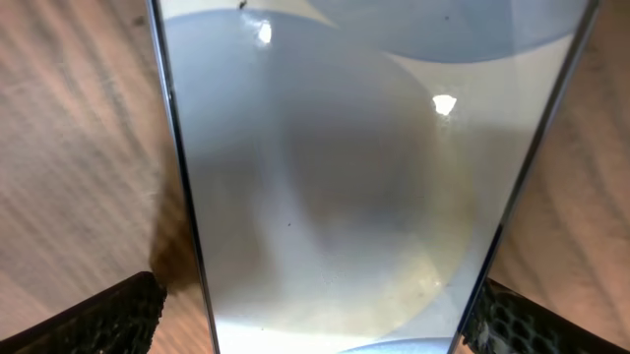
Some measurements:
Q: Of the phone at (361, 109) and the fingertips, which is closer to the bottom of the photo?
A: the fingertips
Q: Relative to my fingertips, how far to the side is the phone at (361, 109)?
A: right by 0.4 in
